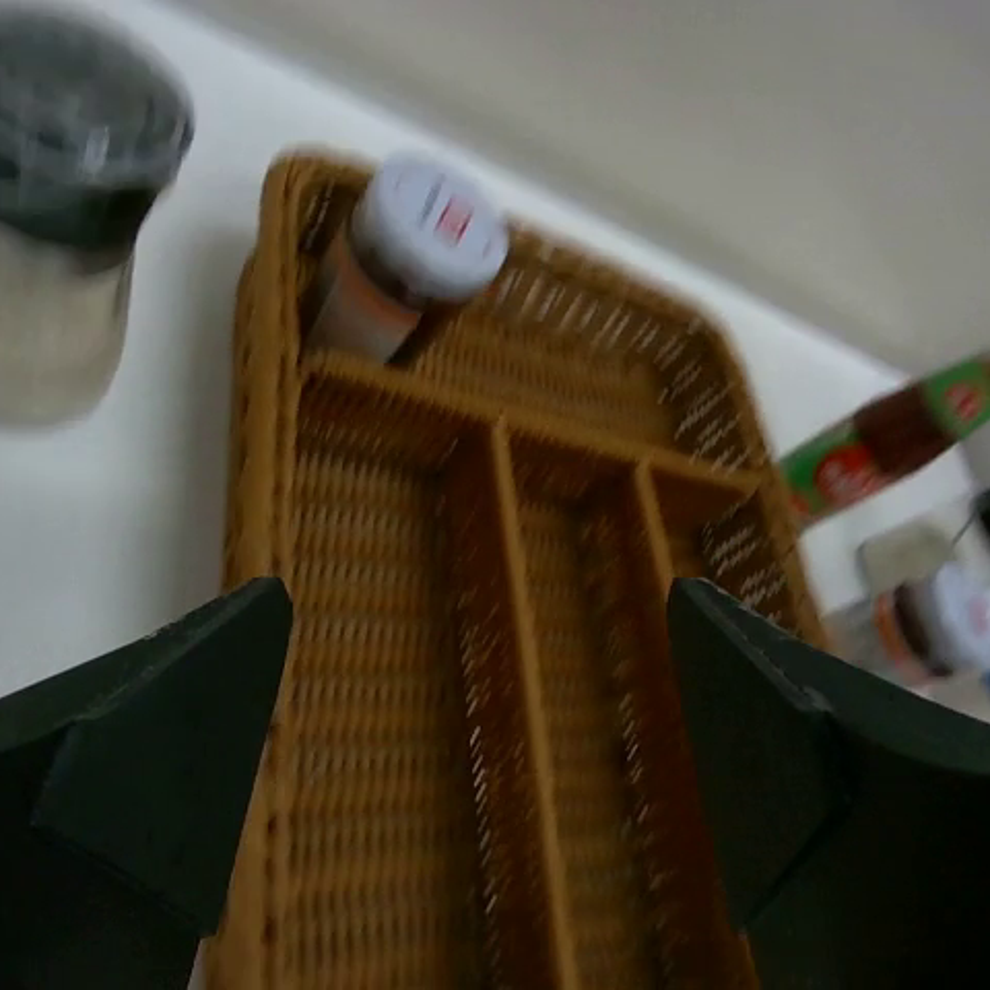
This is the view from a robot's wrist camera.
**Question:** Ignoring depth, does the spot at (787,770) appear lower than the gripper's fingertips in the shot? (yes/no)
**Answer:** yes

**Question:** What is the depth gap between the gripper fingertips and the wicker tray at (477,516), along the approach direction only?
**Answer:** 0.136 m

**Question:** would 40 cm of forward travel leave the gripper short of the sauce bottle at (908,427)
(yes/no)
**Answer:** no

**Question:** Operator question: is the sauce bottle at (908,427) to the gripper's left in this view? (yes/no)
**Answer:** no

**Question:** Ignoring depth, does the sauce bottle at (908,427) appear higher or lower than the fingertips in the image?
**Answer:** higher

